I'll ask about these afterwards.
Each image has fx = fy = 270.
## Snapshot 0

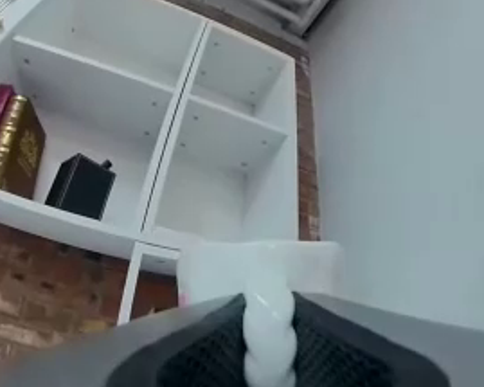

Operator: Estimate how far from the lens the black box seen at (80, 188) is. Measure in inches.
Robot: Around 18.0 inches.
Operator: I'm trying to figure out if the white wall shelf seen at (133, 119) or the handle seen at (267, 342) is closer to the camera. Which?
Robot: The handle.
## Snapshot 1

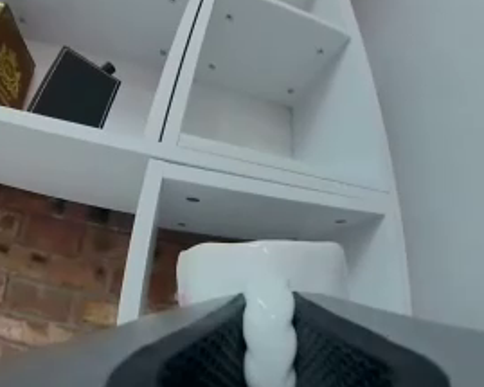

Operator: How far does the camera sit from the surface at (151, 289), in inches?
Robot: Around 19.1 inches.
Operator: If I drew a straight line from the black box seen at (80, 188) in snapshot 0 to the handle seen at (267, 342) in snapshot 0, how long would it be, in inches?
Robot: Around 18.4 inches.
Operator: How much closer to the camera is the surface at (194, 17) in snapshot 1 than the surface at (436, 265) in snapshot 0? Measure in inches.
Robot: 9.5 inches.
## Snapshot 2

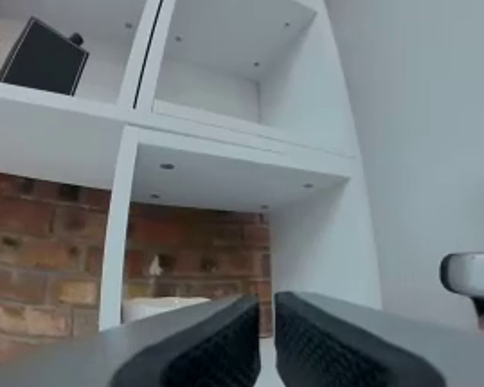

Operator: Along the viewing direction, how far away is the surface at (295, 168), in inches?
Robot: Around 12.0 inches.
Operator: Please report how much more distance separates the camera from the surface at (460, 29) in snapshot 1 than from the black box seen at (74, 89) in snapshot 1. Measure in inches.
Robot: Around 9.4 inches.
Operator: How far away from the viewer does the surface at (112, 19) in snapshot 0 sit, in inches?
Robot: Around 27.1 inches.
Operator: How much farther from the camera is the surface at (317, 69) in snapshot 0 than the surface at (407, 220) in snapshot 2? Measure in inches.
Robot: 27.4 inches.
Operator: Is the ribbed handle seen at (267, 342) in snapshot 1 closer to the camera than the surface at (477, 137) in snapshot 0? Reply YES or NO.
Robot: YES.
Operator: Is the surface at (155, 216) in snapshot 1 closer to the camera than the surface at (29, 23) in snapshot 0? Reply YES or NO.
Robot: YES.
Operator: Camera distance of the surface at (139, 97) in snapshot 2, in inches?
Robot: Around 9.7 inches.
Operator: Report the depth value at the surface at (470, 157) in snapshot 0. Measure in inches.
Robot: Around 20.6 inches.
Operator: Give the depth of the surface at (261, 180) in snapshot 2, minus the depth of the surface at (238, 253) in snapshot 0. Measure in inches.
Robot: 8.5 inches.
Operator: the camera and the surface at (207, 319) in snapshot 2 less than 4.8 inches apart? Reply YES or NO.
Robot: YES.
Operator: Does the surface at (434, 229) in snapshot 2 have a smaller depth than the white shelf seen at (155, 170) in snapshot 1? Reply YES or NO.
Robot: NO.
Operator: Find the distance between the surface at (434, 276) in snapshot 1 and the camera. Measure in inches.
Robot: Around 21.9 inches.
